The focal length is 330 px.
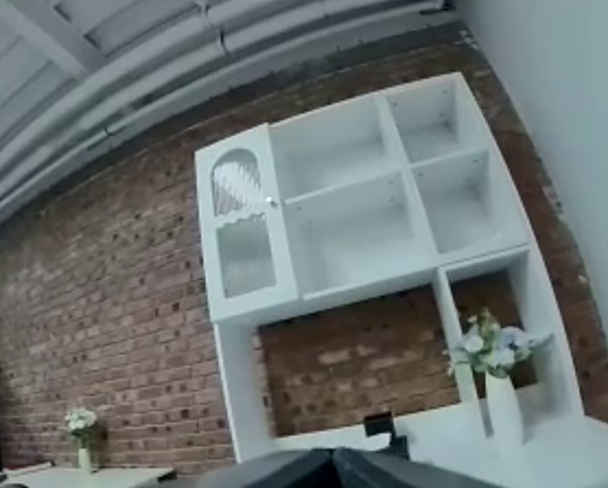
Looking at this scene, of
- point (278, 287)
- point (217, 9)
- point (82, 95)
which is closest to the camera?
point (278, 287)

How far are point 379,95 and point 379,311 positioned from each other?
0.767 m

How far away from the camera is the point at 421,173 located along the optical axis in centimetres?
100.9

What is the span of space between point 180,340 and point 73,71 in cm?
150.1

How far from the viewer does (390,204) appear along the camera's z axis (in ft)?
3.866

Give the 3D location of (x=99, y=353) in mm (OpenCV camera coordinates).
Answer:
(-1044, 525, 1484)

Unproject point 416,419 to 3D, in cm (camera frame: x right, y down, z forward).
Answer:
(37.1, 57.7, 96.1)

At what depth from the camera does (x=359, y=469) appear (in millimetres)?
80

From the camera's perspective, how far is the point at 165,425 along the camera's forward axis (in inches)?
49.86

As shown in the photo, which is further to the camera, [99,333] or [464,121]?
[99,333]

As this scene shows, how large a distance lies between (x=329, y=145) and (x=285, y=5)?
0.751 meters

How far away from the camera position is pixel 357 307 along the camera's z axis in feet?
3.894

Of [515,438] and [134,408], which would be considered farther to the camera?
[134,408]

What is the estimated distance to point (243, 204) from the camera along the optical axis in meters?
1.089

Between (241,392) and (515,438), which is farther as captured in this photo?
(241,392)

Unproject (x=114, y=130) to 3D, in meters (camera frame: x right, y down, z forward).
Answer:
(-1.058, -0.653, 1.725)

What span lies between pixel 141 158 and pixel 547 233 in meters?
2.011

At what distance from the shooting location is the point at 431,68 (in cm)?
142.9

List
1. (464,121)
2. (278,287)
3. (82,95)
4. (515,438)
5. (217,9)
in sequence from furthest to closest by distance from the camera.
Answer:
(82,95)
(217,9)
(464,121)
(278,287)
(515,438)

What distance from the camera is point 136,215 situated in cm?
165.9

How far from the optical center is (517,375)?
2.969ft

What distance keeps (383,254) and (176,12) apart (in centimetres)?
165.3

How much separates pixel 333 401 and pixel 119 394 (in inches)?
41.11
